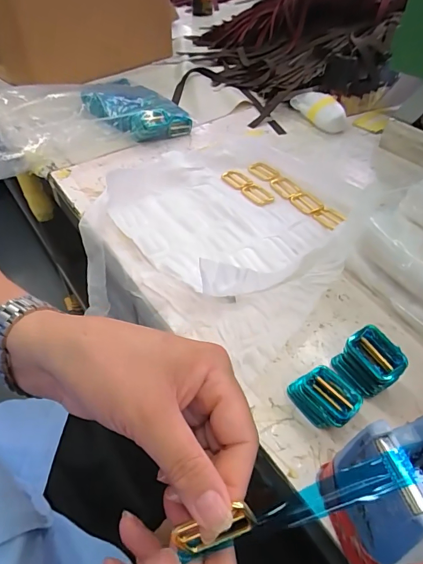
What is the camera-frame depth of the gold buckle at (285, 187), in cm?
55.1
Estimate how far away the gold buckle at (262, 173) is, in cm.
57.7
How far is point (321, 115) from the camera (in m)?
0.673
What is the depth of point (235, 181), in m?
0.565
